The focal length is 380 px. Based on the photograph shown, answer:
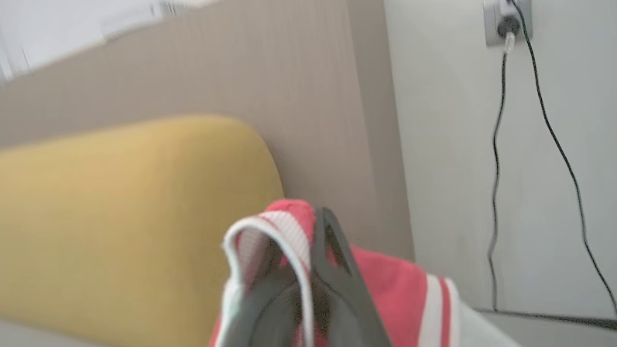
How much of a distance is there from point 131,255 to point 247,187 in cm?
21.6

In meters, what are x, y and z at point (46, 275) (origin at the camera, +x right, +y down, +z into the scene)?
(-0.514, 0.200, 0.718)

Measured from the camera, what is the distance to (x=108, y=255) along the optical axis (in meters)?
0.610

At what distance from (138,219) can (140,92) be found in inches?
18.15

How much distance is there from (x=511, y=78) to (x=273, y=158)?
540 mm

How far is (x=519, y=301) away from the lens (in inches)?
36.72

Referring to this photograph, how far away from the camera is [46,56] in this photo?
140.8 centimetres

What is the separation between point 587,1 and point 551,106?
0.209 meters

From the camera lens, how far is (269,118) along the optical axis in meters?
0.783

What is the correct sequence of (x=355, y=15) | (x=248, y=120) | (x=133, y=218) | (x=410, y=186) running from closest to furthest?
(x=133, y=218)
(x=355, y=15)
(x=248, y=120)
(x=410, y=186)

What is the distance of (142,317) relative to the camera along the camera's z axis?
611 mm

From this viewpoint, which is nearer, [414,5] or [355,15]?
[355,15]

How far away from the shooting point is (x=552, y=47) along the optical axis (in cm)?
78.1

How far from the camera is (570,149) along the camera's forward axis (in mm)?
812

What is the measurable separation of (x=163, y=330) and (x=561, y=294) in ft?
2.939

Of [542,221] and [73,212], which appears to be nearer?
[73,212]

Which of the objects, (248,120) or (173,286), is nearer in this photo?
(173,286)

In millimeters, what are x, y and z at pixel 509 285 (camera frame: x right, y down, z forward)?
(506, 282, 933)

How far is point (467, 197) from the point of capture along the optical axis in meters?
0.926

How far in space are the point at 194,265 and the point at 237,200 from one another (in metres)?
0.128

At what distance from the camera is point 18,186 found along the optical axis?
2.359 feet

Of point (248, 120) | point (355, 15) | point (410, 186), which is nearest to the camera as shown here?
point (355, 15)

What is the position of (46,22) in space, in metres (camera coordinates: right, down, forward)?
(-0.950, -0.548, 1.363)
